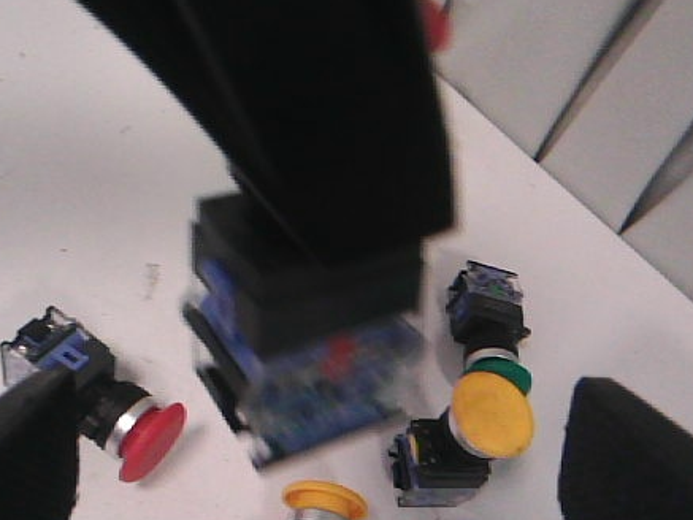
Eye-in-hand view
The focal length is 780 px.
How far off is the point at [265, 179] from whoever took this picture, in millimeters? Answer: 104 mm.
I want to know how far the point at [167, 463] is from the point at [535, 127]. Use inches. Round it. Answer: 14 in.
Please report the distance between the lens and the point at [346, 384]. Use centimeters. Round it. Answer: 16 cm.
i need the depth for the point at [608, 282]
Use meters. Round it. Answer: 0.54 m.
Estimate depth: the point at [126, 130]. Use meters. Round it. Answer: 0.45 m.
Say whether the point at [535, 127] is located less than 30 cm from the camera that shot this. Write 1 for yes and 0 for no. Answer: 0
